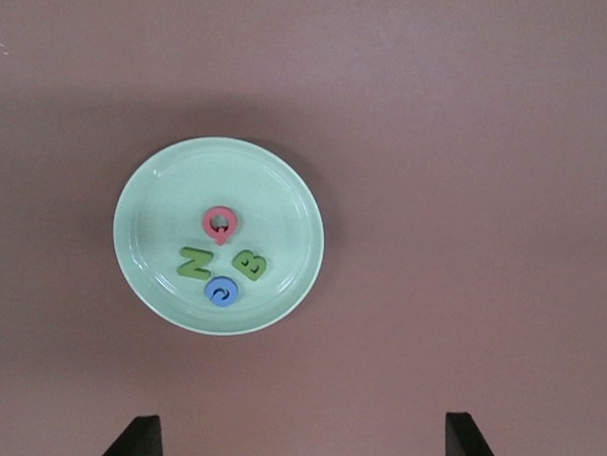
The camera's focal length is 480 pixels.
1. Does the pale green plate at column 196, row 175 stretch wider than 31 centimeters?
no
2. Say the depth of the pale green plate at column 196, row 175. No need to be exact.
46 centimeters
